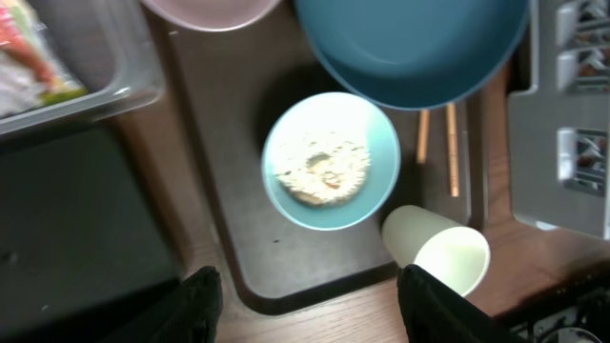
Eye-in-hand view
Distance of the spot at x=63, y=279 relative to the spot at x=430, y=249 (m)? A rough figure will do. 0.33 m
What's nearer the camera in this picture, the spot at x=376, y=305 or the spot at x=430, y=249? the spot at x=430, y=249
Not the pixel distance, the real one: how far is the spot at x=163, y=107 from the spot at x=113, y=43 (m)? A rough figure will do. 0.06 m
The spot at x=113, y=43 is how far from the camera (m)? A rough figure will do. 0.25 m
Compute the depth of the spot at x=63, y=279 in camera coordinates. (Unit: m) A rough figure will do. 0.28 m
